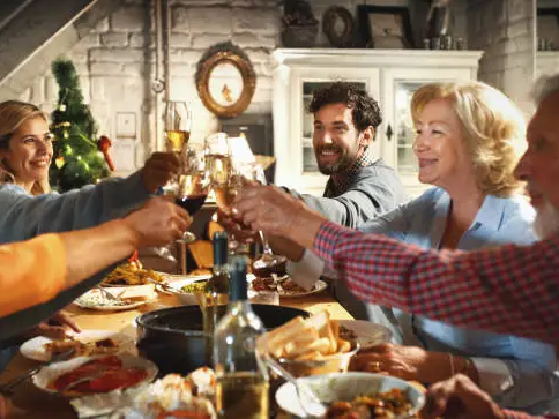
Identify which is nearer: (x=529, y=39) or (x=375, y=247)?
(x=375, y=247)

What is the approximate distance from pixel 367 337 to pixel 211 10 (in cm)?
380

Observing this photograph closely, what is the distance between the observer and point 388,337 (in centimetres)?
154

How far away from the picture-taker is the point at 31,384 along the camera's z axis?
4.40ft

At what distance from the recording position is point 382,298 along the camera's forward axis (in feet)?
3.72

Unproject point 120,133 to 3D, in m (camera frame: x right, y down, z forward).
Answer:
(-1.15, -0.55, 4.84)

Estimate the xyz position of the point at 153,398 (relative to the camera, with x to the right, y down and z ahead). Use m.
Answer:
(-0.21, 0.31, 1.09)

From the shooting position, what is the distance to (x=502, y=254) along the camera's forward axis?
3.42ft

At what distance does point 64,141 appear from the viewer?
13.0 feet

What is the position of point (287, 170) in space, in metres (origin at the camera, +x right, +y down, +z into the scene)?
(0.05, -0.27, 4.66)

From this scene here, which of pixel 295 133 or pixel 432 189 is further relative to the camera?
pixel 295 133

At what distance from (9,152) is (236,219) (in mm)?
1498

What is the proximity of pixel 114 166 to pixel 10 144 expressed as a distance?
2231 mm

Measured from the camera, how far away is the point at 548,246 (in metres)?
1.00

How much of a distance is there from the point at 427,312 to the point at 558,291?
0.20m

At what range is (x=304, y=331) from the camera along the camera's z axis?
4.01ft

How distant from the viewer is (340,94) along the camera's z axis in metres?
3.25

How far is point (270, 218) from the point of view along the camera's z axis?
1.31 meters

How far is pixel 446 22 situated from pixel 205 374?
419 cm

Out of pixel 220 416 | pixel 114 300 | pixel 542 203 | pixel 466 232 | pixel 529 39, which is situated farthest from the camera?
pixel 529 39

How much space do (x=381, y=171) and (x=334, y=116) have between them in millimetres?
413

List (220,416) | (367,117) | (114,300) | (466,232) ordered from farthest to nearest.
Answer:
1. (367,117)
2. (114,300)
3. (466,232)
4. (220,416)

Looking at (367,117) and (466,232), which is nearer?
(466,232)
